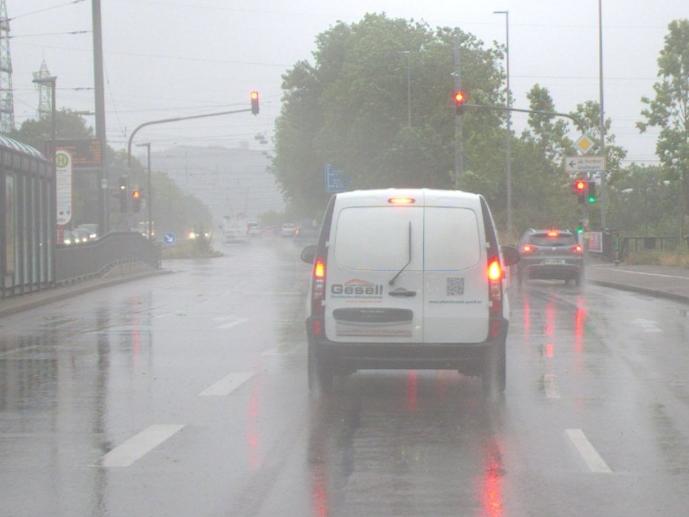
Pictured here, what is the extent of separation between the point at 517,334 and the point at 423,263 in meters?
0.98

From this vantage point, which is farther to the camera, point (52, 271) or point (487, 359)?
point (52, 271)

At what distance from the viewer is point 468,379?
19.3m

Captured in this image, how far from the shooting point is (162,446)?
15.7m

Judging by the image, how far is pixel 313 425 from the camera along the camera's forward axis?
761 inches

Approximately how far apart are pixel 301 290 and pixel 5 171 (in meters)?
21.1

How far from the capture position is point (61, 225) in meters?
47.8

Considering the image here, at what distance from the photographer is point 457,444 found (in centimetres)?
1932

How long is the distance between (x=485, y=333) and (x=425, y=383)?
2.13ft

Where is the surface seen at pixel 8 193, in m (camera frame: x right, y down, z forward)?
(-5.66, -1.08, 39.46)

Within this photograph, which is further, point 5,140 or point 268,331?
point 5,140

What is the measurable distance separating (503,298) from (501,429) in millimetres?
1117

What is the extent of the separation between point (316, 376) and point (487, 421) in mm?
1565

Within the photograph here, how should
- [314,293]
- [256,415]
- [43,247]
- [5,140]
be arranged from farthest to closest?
[43,247], [5,140], [314,293], [256,415]

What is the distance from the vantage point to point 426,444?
19.2 metres

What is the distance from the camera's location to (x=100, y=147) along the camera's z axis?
216ft

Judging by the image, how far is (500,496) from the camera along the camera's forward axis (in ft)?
63.2

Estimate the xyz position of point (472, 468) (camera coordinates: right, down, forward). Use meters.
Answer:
(1.06, 1.73, 19.27)

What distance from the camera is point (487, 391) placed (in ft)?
63.8

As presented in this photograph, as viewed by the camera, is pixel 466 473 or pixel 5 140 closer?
pixel 466 473

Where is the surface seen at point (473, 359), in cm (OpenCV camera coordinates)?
(106, 83, 1927)

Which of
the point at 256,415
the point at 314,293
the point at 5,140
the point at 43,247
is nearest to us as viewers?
the point at 256,415

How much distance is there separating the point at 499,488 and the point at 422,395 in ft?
3.30
